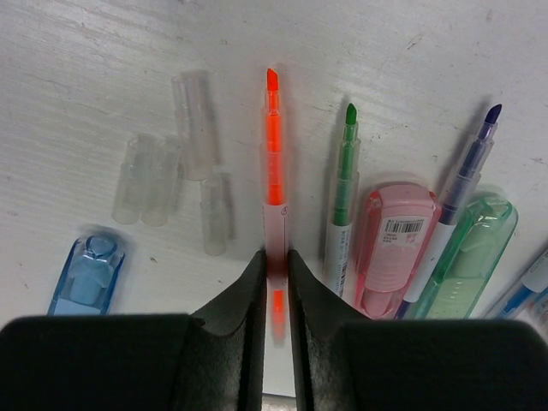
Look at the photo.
Prompt: Estimate how far the surface at (57, 194) lies from the surface at (73, 84) in the physical scene.
Response: roughly 0.047 m

Prompt: Is the camera closer to the surface at (438, 307) than to the surface at (483, 103)? Yes or no?
Response: no

Prompt: Between the surface at (439, 390) and the surface at (57, 194), what's closest to the camera?
Response: the surface at (439, 390)

Prompt: What distance separates the surface at (510, 281) from the surface at (439, 390)?
Response: roughly 0.167 m

Prompt: Say the depth of the surface at (47, 230).
Response: roughly 0.139 m

